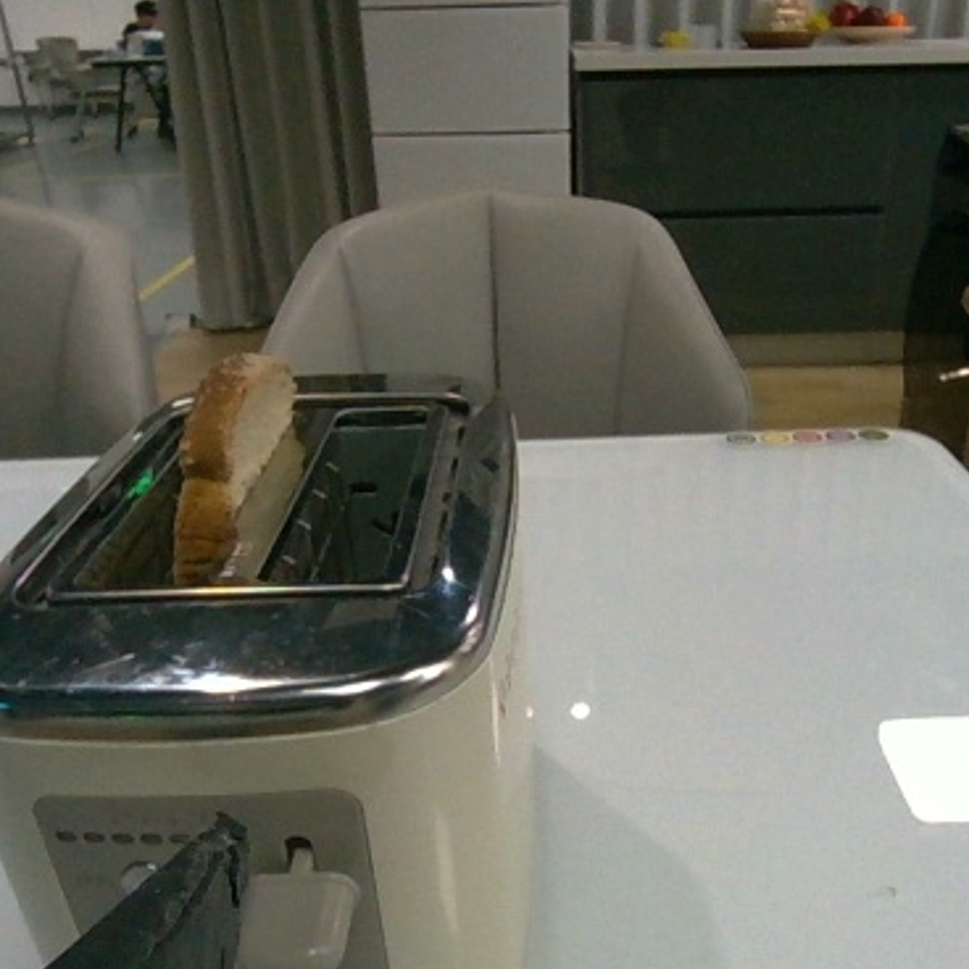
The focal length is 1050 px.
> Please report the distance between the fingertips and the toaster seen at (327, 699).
The toaster seen at (327, 699) lies roughly 16.3 cm from the fingertips.
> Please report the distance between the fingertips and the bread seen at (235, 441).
The bread seen at (235, 441) lies roughly 25.8 cm from the fingertips.
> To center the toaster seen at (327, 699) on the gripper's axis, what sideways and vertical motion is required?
To center the toaster seen at (327, 699) on the tool axis, the gripper moves 6.1 cm left and 7.7 cm down.
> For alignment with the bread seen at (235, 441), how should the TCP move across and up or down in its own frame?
To line the gripper up with the bread seen at (235, 441) in its own frame, it should move 10.5 cm left and 5.1 cm down.
